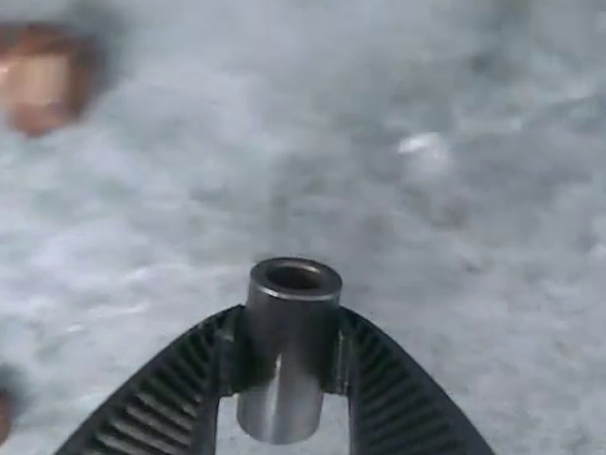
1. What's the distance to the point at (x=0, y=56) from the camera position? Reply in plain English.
The camera is 4.0 inches from the point at (x=0, y=56).
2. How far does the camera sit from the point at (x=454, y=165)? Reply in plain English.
Estimated at 4.6 inches.
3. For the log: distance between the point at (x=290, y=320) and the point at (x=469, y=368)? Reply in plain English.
About 2.2 inches.
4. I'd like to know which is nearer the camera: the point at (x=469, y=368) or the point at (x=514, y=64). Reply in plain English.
Closer: the point at (x=514, y=64)
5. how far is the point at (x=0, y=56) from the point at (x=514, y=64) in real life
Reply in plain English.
Around 3.7 inches, point to point.
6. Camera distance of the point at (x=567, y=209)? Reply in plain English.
The point at (x=567, y=209) sits about 4.7 inches away.
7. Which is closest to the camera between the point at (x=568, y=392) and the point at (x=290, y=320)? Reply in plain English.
The point at (x=290, y=320).
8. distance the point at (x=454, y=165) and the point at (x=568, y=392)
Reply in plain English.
Straight line: 2.7 inches.
